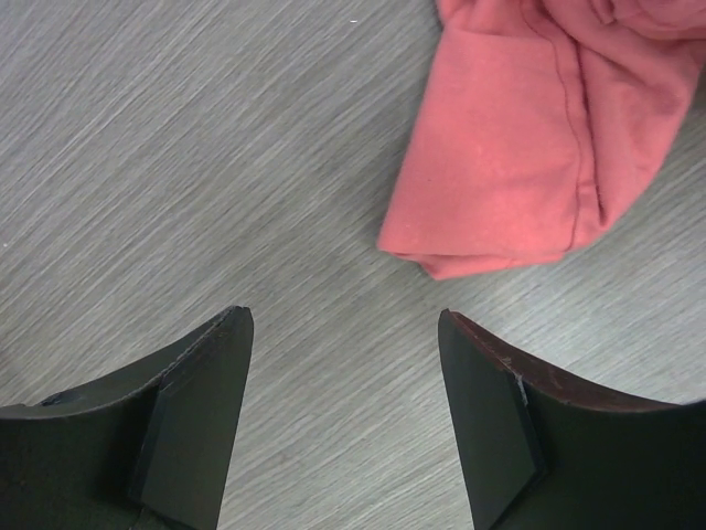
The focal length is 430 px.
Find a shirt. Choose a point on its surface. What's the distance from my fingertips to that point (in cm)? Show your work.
Where the fingertips would meet: pixel (344, 320), depth ≈ 14.9 cm
Shirt: pixel (519, 166), depth ≈ 18.1 cm
Ahead = object depth - fingertip depth = 18.1 - 14.9 = 3.2 cm
Right of the fingertips ≈ 7.3 cm
Down from the fingertips ≈ -6.1 cm
Distance = √(ahead² + right² + down²) = √(3.2² + 7.3² + (-6.1)²) = 10.0 cm
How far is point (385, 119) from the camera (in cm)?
21.6
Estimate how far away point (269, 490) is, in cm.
24.6
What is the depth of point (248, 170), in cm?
23.2
